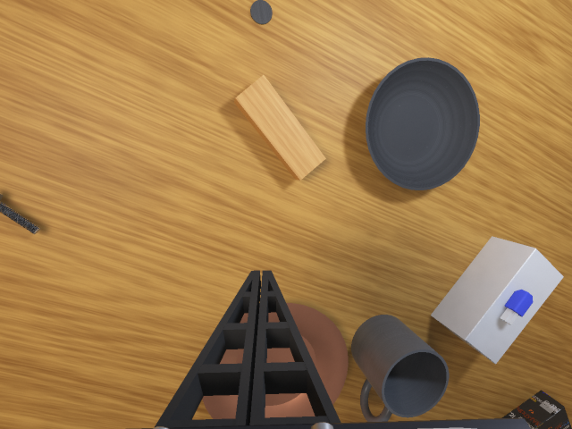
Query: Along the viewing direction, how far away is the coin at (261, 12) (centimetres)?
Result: 31.4 cm
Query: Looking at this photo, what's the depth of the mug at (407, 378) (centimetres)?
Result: 38.9 cm
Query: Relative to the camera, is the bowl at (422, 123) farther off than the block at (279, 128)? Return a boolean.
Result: True
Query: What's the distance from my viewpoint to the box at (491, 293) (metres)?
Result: 0.371 m
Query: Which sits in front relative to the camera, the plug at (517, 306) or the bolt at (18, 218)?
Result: The bolt
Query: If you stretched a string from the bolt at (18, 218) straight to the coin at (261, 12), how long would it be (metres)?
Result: 0.307 m
